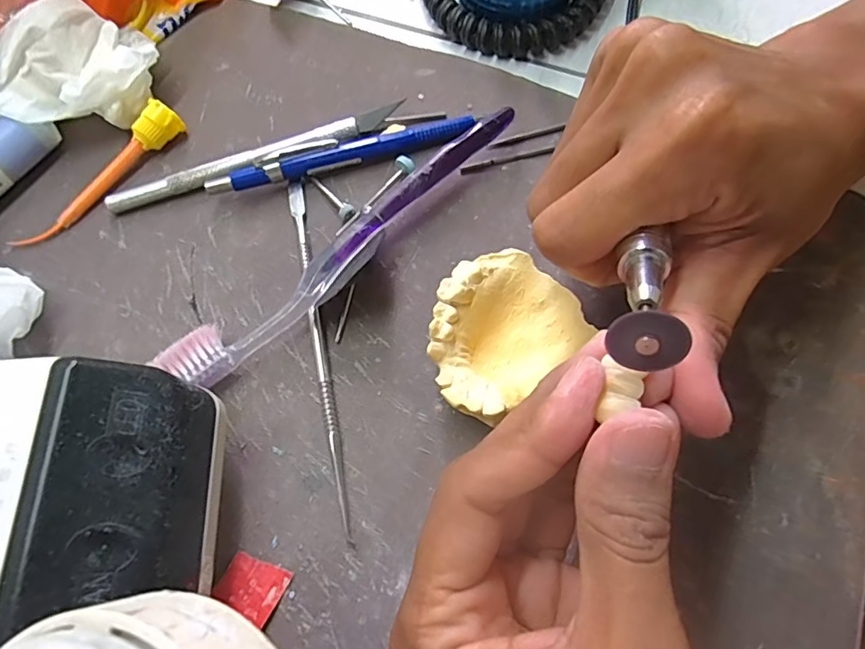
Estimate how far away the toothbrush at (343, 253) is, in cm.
21.5
